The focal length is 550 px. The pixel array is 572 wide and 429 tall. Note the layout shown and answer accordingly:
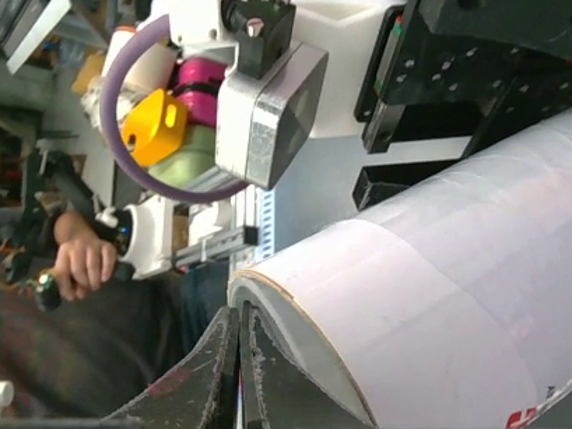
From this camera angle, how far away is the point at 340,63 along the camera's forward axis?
0.200m

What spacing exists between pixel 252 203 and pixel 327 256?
0.723 metres

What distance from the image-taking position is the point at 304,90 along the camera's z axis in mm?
184

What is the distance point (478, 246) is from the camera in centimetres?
12.3

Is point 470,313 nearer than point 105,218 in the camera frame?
Yes

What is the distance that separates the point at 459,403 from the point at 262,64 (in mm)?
113

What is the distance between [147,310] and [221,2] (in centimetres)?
100.1

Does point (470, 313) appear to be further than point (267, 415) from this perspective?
Yes

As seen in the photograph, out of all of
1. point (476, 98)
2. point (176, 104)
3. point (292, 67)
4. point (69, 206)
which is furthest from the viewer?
point (176, 104)

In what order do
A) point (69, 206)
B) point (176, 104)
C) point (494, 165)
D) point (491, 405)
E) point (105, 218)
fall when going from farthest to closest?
point (176, 104) > point (69, 206) > point (105, 218) > point (494, 165) > point (491, 405)

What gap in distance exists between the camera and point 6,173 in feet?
14.621

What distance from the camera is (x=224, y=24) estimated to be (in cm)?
17.4

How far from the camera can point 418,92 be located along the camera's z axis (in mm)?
202

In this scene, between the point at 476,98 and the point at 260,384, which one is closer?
the point at 260,384

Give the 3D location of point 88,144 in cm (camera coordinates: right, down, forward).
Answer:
(-172.1, -60.8, 471.4)

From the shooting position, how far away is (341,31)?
18.9cm

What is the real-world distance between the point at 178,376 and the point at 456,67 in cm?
15.2

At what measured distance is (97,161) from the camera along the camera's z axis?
4498 millimetres

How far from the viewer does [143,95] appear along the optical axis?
212.8 centimetres

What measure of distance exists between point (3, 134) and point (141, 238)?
4.436 metres

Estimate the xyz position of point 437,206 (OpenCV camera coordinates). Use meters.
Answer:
(0.036, -0.002, 0.132)

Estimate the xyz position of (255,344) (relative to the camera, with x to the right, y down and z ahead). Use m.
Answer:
(-0.006, 0.026, 0.110)
